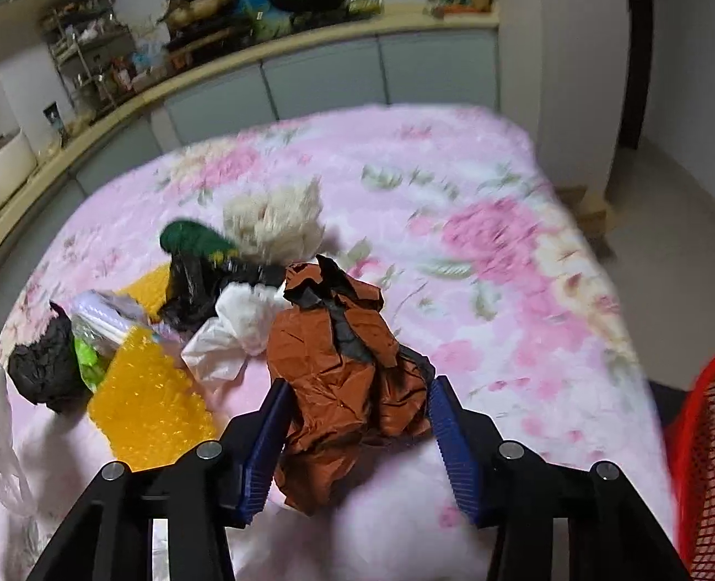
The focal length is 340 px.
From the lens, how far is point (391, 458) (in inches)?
5.06

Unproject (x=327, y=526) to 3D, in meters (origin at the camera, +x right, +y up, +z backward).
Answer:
(-0.013, -0.095, -0.113)

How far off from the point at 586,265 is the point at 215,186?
0.337 metres

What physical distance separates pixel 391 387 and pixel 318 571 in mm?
83

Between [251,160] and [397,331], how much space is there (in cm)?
27.4

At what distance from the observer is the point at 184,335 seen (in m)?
0.160

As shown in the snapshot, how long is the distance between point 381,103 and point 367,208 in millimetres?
911

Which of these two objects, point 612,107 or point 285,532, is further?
point 612,107

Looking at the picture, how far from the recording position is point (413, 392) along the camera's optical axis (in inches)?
4.58

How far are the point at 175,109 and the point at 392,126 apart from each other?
0.961m

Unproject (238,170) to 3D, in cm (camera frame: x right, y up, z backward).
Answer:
(-12.8, 13.0, -33.4)

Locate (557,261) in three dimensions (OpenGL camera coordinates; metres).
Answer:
(0.120, 0.018, -0.179)

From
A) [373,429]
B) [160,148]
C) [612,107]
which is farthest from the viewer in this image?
[160,148]

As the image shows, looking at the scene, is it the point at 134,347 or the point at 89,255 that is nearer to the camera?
the point at 134,347

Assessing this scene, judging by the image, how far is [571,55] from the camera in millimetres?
587

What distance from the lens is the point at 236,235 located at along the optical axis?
0.207 metres

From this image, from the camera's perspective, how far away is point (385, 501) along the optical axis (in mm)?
116

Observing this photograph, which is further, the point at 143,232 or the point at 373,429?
the point at 143,232

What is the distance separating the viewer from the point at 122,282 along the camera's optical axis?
0.828ft

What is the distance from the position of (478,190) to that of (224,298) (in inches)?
7.61

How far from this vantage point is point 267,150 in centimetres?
35.1

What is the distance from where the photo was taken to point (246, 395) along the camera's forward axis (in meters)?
0.164

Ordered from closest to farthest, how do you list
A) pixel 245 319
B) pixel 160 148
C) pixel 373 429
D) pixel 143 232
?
pixel 373 429 < pixel 245 319 < pixel 143 232 < pixel 160 148
